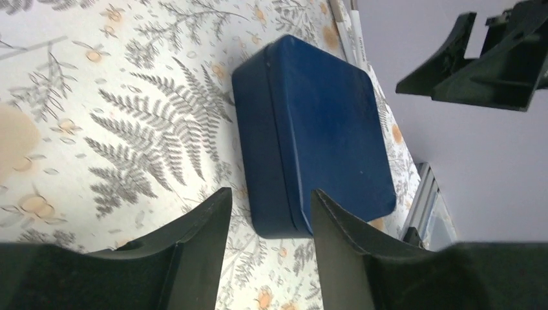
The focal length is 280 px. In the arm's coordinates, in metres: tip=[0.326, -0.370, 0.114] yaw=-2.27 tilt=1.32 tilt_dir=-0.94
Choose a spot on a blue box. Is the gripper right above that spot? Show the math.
Blue box: at (309, 124)
Going straight down, the gripper lands at: (181, 214)
Offset right in the image ≈ 0.076 m
Offset up in the image ≈ 0.081 m
Image right, in the arm's axes = (cos(yaw), sin(yaw)) = (cos(-2.27), sin(-2.27)) = (-0.644, -0.765)
Image up, in the arm's axes = (-sin(yaw), cos(yaw)) = (0.765, -0.644)
Move = offset right × image right + offset up × image up = 0.076 × (-0.644, -0.765) + 0.081 × (0.765, -0.644) = (0.013, -0.110) m
Target = tip + move = (0.326, -0.370) + (0.013, -0.110) = (0.339, -0.480) m
Length of the move = √(0.013² + (-0.110)²) = 0.111 m
Lined up (within 0.02 m)? 0.111 ≥ 0.02, so no
